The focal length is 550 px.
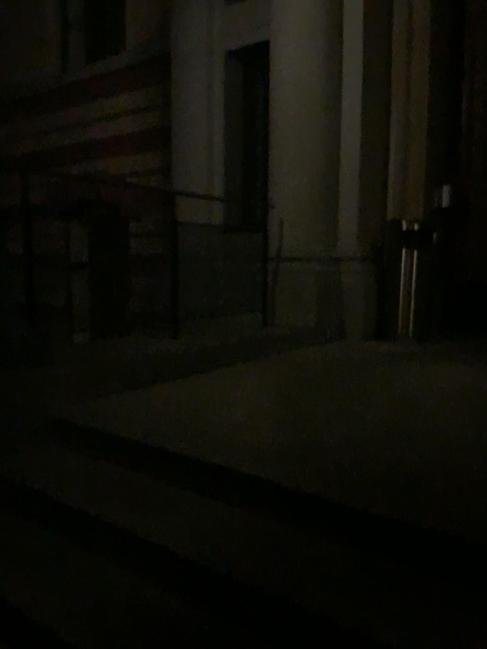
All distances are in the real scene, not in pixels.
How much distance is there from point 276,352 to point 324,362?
40cm

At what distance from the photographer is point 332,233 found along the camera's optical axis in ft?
16.0

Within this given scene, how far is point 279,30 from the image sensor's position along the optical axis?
453 cm

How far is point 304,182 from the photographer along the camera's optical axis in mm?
4715

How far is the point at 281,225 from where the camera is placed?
4.72 m

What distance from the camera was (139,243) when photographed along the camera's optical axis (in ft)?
11.5

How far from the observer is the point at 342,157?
4.77 metres

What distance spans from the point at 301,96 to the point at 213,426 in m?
3.35

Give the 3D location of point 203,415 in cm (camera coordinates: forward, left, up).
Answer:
(246, 18, -44)

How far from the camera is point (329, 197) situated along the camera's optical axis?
4.86 metres

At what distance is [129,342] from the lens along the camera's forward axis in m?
3.24

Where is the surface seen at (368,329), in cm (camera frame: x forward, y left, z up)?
(467, -107, -10)

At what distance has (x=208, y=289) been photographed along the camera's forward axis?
4.11 m

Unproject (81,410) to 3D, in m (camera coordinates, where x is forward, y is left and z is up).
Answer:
(2.55, 0.75, -0.43)

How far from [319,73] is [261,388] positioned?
3.04m
